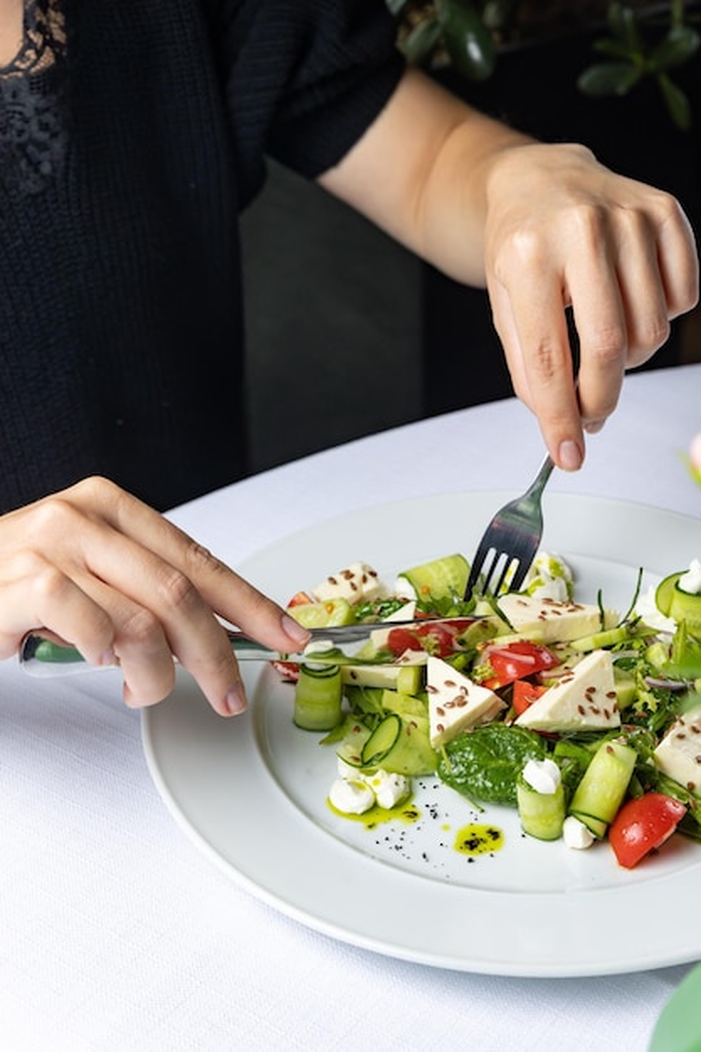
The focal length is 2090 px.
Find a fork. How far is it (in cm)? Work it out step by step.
Pixel: (511, 540)
Edge pixels: (468, 597), (552, 461)
Apparent span = sqrt((552 - 468)^2 + (597 - 461)^2) = 160 px
Physical span ≈ 7.3 cm
Distance = focal length * physical span / apparent span = 2090 * 7.3 / 160 = 95.4 cm
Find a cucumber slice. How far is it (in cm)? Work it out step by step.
Pixel: (604, 785)
Edge pixels: (587, 825), (622, 743)
Apparent span = sqrt((622 - 587)^2 + (825 - 743)^2) = 89 px
Physical span ≈ 3.4 cm
Distance = focal length * physical span / apparent span = 2090 * 3.4 / 89 = 79.8 cm
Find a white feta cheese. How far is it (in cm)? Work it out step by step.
Pixel: (553, 617)
Edge pixels: (500, 607), (614, 624)
Apparent span = sqrt((614 - 500)^2 + (624 - 607)^2) = 115 px
Physical span ≈ 4.9 cm
Distance = focal length * physical span / apparent span = 2090 * 4.9 / 115 = 89.1 cm
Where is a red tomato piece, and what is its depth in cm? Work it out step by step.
Pixel: (644, 825)
Edge pixels: (616, 852), (673, 799)
Apparent span = sqrt((673 - 616)^2 + (852 - 799)^2) = 78 px
Physical span ≈ 3.0 cm
Distance = focal length * physical span / apparent span = 2090 * 3.0 / 78 = 80.4 cm
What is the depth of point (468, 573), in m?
0.95
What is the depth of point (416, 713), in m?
0.86
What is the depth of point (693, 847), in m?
0.80
